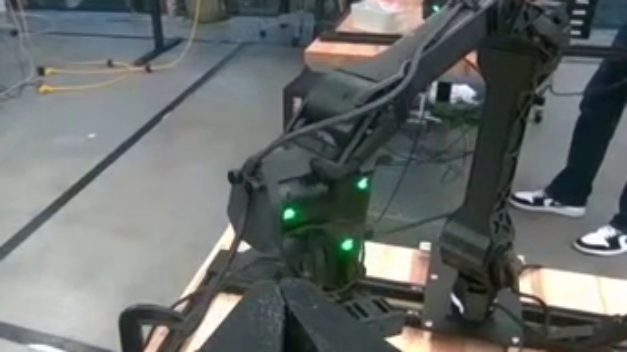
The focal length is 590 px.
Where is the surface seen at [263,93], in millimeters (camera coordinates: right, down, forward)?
(-374, -590, 4295)

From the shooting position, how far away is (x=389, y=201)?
9.150ft

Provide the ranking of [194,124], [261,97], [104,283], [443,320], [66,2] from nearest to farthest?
[443,320] → [104,283] → [194,124] → [261,97] → [66,2]

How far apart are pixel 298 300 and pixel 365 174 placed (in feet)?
1.433

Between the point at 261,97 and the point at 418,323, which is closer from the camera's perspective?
the point at 418,323

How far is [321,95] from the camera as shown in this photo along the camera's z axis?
53.0 cm

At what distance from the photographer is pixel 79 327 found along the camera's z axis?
6.759ft

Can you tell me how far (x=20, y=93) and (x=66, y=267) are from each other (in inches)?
100.51

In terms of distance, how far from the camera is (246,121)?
12.606 ft

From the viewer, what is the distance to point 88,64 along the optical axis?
496.9 cm

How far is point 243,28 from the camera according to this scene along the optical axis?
5.435m

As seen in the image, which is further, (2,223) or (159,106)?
(159,106)

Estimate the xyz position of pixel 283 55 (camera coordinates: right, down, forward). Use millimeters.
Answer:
(-275, -1032, 5152)

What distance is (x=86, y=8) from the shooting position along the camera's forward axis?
5525 mm

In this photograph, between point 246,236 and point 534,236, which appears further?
point 534,236

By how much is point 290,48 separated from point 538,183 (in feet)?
9.270

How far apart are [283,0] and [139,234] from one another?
10.913 feet

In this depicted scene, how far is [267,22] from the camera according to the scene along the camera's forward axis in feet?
17.763

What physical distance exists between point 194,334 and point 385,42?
155.1 centimetres

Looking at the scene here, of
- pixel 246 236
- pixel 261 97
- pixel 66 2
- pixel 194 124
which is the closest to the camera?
pixel 246 236

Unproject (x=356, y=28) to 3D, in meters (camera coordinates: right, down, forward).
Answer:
(0.152, -0.552, 2.284)

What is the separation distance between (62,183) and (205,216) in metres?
0.920

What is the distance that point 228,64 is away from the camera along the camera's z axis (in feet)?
16.078
